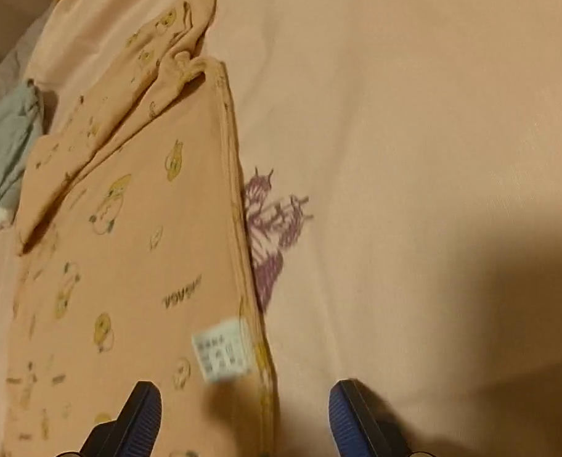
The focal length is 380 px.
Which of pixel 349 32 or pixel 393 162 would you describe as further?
pixel 349 32

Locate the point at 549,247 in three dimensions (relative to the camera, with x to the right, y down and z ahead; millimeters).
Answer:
(71, 2, 83)

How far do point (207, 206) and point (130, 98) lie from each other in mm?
167

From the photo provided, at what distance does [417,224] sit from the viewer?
0.110 m

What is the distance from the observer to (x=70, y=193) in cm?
32.6

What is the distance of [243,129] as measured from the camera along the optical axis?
0.181 metres

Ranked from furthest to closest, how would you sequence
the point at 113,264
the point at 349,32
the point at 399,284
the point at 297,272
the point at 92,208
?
the point at 92,208
the point at 113,264
the point at 349,32
the point at 297,272
the point at 399,284

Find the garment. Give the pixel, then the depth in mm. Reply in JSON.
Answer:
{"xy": [139, 264], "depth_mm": 195}

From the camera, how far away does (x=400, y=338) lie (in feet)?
0.330

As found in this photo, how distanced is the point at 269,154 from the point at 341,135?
1.38 inches

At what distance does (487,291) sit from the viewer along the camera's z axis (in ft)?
0.294

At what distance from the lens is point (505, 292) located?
0.284 ft

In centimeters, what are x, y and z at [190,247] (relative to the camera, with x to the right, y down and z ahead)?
(-4.1, 0.8, 16.9)

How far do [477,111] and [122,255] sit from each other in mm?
195

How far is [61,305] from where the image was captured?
0.834 feet

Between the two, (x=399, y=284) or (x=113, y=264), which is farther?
(x=113, y=264)

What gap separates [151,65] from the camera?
0.860ft

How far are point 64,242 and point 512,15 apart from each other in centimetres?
33.7
